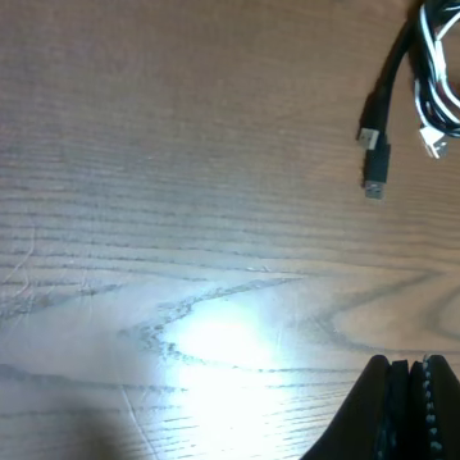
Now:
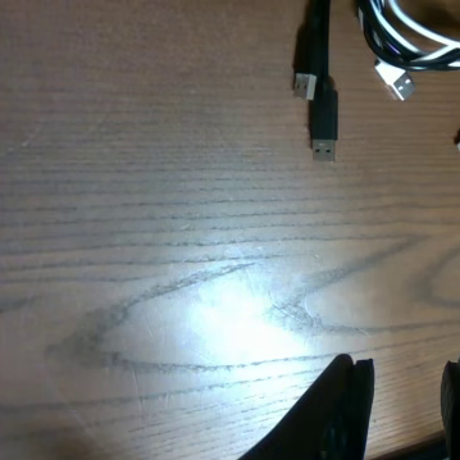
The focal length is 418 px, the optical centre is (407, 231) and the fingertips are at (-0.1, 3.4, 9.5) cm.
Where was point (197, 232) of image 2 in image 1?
[260, 246]
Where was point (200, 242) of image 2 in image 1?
[261, 255]
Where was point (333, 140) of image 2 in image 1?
[383, 183]
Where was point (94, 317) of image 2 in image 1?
[163, 309]
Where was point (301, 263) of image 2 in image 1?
[338, 283]
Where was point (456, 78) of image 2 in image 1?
out of view
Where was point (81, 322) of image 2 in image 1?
[152, 312]
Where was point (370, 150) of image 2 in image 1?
[407, 195]
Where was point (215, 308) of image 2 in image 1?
[262, 314]
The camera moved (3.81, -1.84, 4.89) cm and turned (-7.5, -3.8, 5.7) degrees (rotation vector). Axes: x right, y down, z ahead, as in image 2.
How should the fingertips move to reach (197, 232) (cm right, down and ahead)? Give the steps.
Match in image 1: (260, 246)
Lens distortion: small
Without the rotation = (260, 246) rotated by (7.5, 3.8, -5.7) degrees = (290, 204)
Shift in x = 290 - 197 = 93 px
Pixels from centre = 290 - 407 = -117 px
Depth = (focal length · move right - pixels from centre · move ahead) / shift = (418 · 3.81 - (-117) · 4.89) / 93 = (1592.58 - (-572.13)) / 93 = 2164.71 / 93 = 23.3 cm
Right of the camera = (x - centre x) · depth / focal length = (197 - 407) · 23.3 / 418 = -11.7 cm
Down from the camera = (y - centre y) · depth / focal length = (232 - 231) · 23.3 / 418 = 0.1 cm
From the fingertips = (right, down, depth) - fingertips = (-11.7, 0.1, 23.3) - (-0.1, 3.4, 9.5) = (-11.6, -3.3, 13.8) cm
Would closing now pinch that exact spot? no
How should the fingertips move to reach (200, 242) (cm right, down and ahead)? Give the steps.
Match in image 1: (261, 255)
Lens distortion: small
Without the rotation = (261, 255) rotated by (7.5, 3.8, -5.7) degrees = (292, 213)
Shift in x = 292 - 200 = 92 px
Pixels from centre = 292 - 407 = -115 px
Depth = (focal length · move right - pixels from centre · move ahead) / shift = (418 · 3.81 - (-115) · 4.89) / 92 = (1592.58 - (-562.35)) / 92 = 2154.93 / 92 = 23.4 cm
Right of the camera = (x - centre x) · depth / focal length = (200 - 407) · 23.4 / 418 = -11.6 cm
Down from the camera = (y - centre y) · depth / focal length = (242 - 231) · 23.4 / 418 = 0.6 cm
From the fingertips = (right, down, depth) - fingertips = (-11.6, 0.6, 23.4) - (-0.1, 3.4, 9.5) = (-11.5, -2.8, 13.9) cm
Would closing now pinch that exact spot? no
